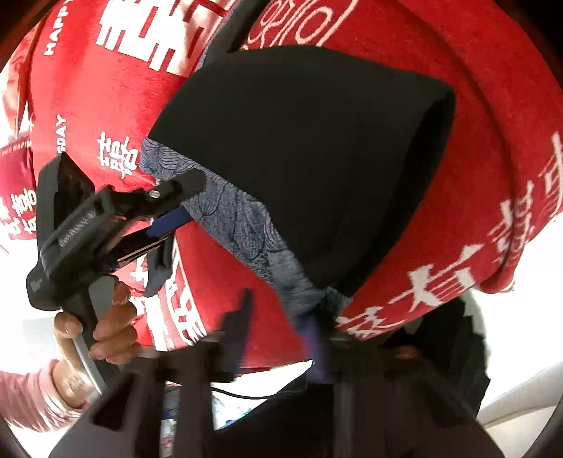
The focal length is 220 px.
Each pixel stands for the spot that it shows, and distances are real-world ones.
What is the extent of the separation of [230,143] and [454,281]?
0.17m

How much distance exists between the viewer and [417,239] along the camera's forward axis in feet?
0.30

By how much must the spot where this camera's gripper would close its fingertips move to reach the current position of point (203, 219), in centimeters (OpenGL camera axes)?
(-6.0, 5.4, -3.8)

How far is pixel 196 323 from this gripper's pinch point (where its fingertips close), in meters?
0.24

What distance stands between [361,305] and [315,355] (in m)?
0.07

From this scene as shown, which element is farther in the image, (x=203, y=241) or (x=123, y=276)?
(x=123, y=276)

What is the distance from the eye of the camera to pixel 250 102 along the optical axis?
0.12m

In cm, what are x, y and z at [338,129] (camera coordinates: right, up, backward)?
(2.8, 5.1, -8.8)

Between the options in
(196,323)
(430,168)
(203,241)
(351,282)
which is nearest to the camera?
(430,168)

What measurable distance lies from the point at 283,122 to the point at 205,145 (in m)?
0.07

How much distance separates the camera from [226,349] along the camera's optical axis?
2.95 inches

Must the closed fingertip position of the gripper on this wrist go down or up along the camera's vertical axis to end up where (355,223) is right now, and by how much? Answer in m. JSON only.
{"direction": "up", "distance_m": 0.044}

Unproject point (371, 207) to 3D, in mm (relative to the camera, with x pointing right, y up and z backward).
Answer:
(41, 14, -87)

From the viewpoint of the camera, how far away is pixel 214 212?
154mm

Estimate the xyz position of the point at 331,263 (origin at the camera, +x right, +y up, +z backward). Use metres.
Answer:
(0.026, -0.011, -0.101)

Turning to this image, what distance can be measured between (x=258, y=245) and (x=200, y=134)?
105 millimetres

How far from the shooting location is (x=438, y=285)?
10.2 cm

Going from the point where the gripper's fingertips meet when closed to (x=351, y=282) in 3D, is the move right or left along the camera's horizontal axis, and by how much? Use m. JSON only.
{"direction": "right", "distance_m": 0.036}

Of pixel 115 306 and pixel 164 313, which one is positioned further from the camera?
pixel 164 313

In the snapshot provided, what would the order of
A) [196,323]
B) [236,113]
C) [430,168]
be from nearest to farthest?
[430,168], [236,113], [196,323]

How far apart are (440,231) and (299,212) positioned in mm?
73

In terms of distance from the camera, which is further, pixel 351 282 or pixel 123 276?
pixel 123 276

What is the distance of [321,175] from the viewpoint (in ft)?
0.32

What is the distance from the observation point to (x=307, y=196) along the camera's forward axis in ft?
0.34

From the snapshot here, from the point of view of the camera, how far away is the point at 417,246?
9.3 centimetres

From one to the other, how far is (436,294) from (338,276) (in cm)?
7.4

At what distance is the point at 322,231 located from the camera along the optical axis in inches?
3.92
